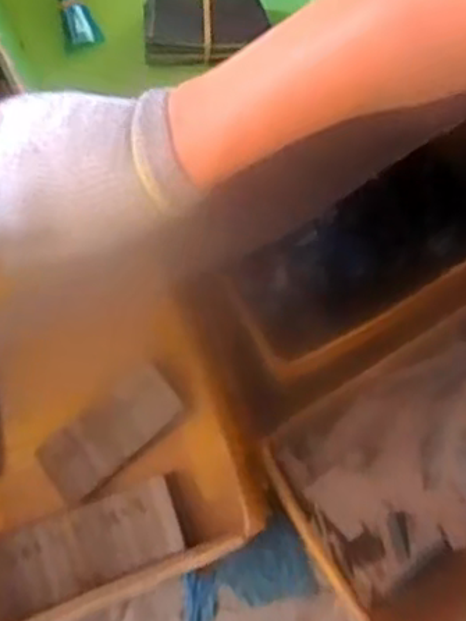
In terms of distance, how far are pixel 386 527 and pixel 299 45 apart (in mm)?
946

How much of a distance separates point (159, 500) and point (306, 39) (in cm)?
63.1

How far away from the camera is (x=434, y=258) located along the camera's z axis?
1.293 m

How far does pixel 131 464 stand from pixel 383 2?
66.2cm

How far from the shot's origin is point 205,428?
0.931 m

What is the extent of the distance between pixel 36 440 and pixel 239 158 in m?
0.603

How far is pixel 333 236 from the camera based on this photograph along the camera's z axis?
1.265m

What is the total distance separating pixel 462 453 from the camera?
1.229 metres

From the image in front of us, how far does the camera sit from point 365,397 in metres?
1.253

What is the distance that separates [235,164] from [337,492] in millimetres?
892

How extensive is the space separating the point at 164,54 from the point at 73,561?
0.563m

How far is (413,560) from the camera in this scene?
1192 millimetres

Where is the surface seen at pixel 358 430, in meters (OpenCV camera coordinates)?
(0.189, 0.175, 1.247)

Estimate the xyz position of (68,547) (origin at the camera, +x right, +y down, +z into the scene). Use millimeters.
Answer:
(-171, 246, 928)

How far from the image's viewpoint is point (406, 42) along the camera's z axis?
1.240 feet

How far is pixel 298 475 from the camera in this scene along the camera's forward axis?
49.07 inches

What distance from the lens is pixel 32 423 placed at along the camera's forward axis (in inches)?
36.86

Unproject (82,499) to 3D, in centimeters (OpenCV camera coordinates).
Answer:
(-15.9, 19.8, 93.4)
